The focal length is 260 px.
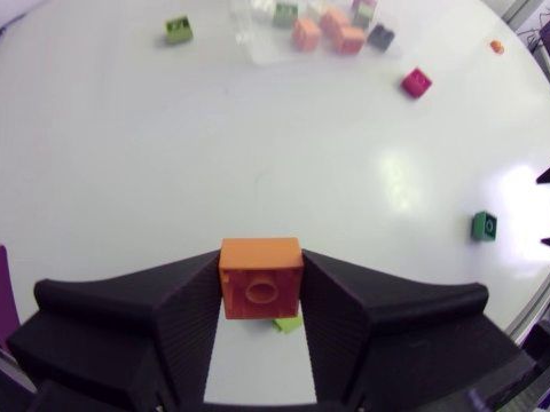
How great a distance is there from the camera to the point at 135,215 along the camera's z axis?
22.1 centimetres

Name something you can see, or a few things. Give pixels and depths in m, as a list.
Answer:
- lime brick (287, 324): 0.189 m
- orange brick (261, 275): 0.095 m
- counter (134, 172): 0.228 m
- red brick (416, 81): 0.266 m

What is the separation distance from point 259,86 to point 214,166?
0.341 feet

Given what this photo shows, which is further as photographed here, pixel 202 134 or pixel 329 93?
pixel 329 93

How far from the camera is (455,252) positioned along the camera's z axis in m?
0.25

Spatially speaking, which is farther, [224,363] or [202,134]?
[202,134]

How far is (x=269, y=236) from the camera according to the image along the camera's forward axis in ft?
0.76

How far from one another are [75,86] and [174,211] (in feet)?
0.76

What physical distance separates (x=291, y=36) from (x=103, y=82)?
24.6cm

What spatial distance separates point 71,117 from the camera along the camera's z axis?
0.23m

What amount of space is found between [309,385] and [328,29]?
15.59 inches

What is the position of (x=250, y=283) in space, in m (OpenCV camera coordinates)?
(-0.009, 0.029, 0.095)

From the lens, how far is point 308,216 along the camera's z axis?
0.784 ft

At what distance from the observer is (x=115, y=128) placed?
23.4 centimetres

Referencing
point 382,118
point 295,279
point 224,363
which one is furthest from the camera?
point 382,118

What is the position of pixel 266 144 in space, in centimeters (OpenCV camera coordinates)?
(-0.8, -6.0, 24.8)

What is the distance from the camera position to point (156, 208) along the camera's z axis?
224mm

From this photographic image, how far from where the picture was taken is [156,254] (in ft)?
0.71
